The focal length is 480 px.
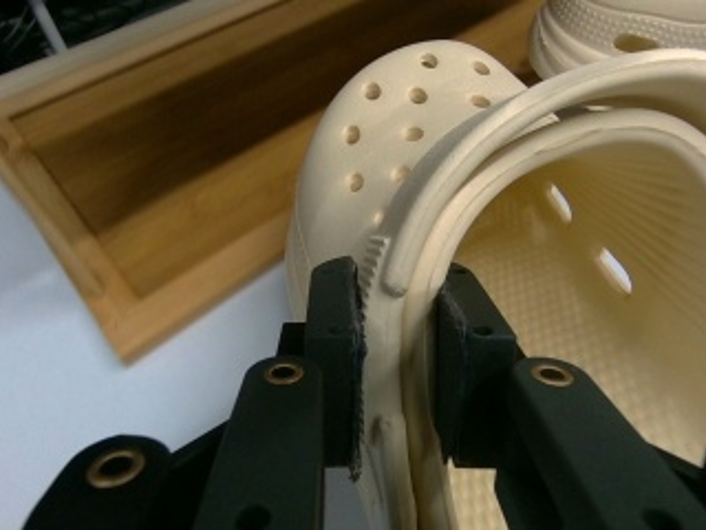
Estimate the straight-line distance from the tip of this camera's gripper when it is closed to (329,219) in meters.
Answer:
0.053

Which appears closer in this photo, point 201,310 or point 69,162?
point 201,310

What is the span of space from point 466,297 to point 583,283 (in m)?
0.120

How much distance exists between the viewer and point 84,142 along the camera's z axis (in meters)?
0.288

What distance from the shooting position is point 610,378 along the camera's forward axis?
0.169 meters

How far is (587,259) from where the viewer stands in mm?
185

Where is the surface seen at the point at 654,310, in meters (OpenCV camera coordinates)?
(0.105, 0.016, 0.167)

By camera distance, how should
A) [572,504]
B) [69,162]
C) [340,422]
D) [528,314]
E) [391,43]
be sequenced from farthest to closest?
[391,43], [69,162], [528,314], [340,422], [572,504]

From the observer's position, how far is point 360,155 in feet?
0.535

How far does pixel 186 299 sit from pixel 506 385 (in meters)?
0.174

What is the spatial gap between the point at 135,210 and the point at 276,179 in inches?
3.04

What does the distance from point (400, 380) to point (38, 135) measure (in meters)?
0.306

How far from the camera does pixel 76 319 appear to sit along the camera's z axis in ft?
0.726

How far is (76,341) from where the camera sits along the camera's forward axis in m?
0.215

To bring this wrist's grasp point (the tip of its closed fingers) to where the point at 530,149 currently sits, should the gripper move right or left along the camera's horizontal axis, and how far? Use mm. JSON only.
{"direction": "right", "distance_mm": 27}

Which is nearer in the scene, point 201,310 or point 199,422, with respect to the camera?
point 199,422

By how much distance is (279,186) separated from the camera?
26.3cm

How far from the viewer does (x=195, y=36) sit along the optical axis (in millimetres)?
357

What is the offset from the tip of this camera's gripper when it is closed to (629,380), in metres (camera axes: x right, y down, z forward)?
(0.089, 0.033, 0.054)

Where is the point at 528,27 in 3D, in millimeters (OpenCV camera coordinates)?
(131, -177, 358)

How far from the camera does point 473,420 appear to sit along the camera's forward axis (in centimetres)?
7.7

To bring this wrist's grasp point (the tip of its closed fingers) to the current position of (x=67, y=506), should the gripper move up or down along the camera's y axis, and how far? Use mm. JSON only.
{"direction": "down", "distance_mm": 19}

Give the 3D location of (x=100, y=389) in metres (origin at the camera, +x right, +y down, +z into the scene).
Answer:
(-0.108, 0.053, 0.201)

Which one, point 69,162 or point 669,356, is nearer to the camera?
point 669,356

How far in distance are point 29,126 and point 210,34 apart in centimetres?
14.4

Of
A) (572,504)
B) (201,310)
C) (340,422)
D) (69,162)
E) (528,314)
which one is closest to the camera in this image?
(572,504)

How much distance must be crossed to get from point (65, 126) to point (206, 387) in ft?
0.680
